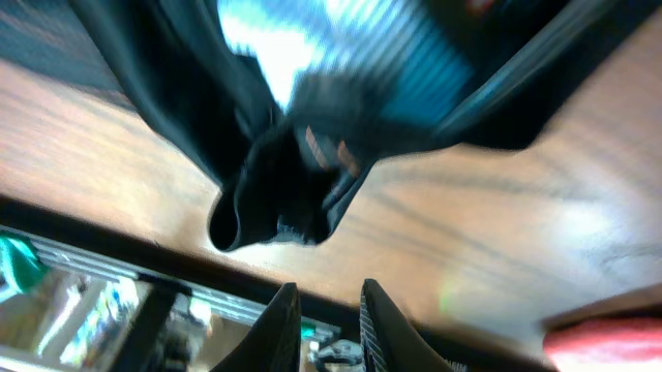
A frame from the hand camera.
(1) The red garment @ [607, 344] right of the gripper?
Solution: yes
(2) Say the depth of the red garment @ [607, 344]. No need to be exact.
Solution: 23 centimeters
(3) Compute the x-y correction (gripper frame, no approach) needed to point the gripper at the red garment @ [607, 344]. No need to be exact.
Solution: right by 19 centimeters and down by 13 centimeters
